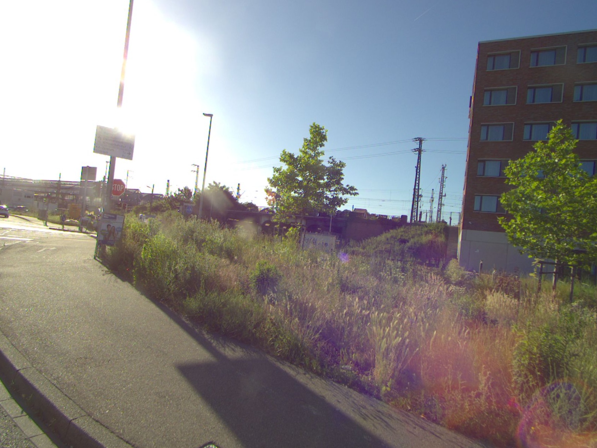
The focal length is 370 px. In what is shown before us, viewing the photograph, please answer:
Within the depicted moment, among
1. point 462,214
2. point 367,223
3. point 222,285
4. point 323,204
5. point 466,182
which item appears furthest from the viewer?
point 367,223

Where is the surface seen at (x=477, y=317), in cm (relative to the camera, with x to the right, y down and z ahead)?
(255, 128, 528)

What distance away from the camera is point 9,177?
5235 cm

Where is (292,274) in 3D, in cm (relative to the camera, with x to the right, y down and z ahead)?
(-14, 113, 845)

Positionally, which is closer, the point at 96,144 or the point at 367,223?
the point at 96,144

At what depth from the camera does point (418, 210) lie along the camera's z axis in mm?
68388

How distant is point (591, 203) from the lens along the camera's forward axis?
9.53 m

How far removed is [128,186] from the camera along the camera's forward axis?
64.9 ft

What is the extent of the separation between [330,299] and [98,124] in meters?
8.18

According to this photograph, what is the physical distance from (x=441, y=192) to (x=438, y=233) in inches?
1403

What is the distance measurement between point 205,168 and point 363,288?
19.9 metres

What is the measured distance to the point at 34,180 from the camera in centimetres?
5405

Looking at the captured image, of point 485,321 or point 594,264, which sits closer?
point 485,321

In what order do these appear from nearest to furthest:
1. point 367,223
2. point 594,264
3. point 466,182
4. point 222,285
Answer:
point 222,285 < point 594,264 < point 466,182 < point 367,223

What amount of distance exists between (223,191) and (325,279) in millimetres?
57966

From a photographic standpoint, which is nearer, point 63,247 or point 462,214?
point 63,247

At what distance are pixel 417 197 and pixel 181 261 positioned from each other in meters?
66.3

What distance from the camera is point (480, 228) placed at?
32.3m

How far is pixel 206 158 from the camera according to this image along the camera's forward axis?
24955 mm

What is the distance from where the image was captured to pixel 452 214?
48474mm

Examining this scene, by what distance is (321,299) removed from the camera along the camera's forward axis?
6.40 m

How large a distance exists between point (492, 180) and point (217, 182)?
4746 cm

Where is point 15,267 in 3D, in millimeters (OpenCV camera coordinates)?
(-6194, 912, 7895)
